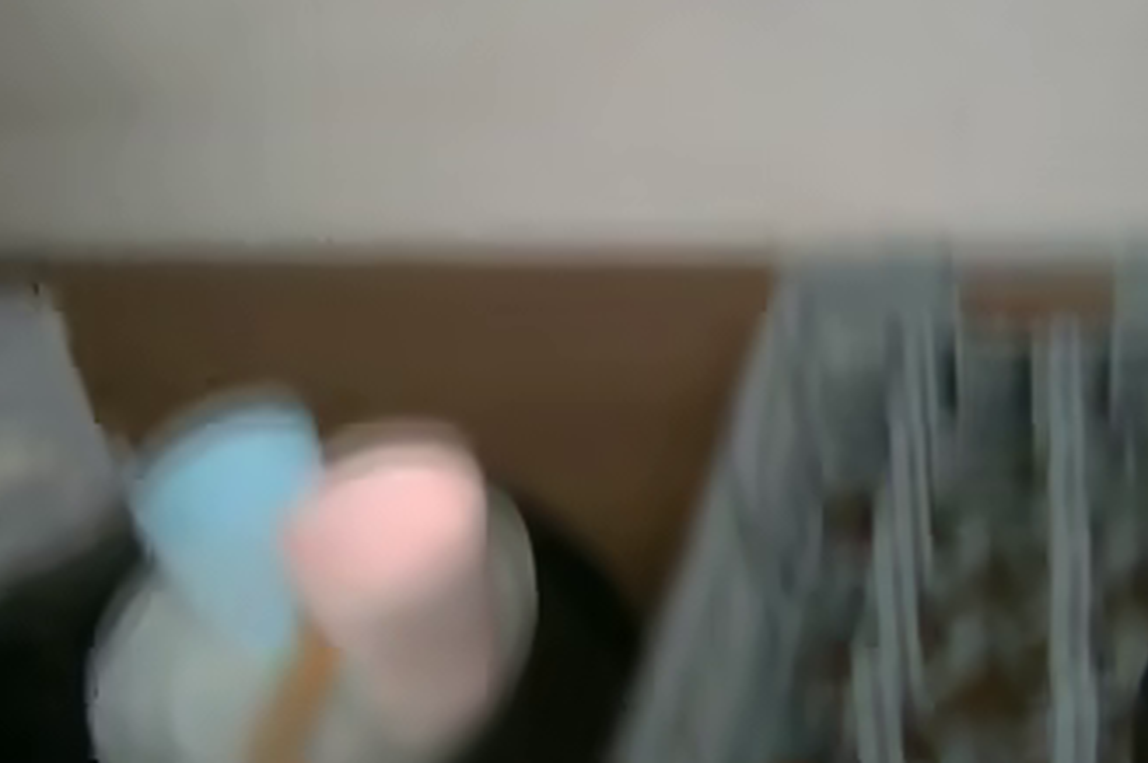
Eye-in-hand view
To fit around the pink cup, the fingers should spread 6.8 cm.
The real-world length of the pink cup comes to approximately 10.8 cm.
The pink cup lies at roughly 44.2 cm from the camera.
